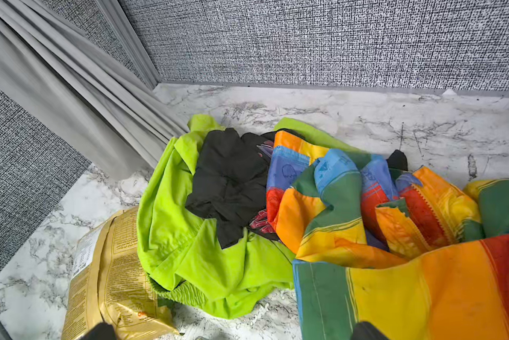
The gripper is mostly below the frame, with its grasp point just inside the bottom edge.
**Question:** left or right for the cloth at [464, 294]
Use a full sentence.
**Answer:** The cloth at [464, 294] is positioned to the gripper's right.

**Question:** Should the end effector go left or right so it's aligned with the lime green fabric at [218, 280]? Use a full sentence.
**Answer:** Measured against the claw, the lime green fabric at [218, 280] lies left.

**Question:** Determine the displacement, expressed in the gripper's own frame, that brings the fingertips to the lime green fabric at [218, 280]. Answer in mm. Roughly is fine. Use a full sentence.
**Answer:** The hand-frame displacement from the fingertips to the lime green fabric at [218, 280] is 18 millimeters to the left, 151 millimeters down and 182 millimeters forward.

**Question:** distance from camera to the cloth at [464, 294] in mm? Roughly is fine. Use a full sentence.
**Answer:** Measured from the camera, the cloth at [464, 294] is 188 millimeters away.

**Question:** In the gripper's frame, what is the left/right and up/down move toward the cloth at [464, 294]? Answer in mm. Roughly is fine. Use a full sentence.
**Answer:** Aligning the claw with the cloth at [464, 294] in gripper coordinates takes 174 millimeters to the right and 60 millimeters down.

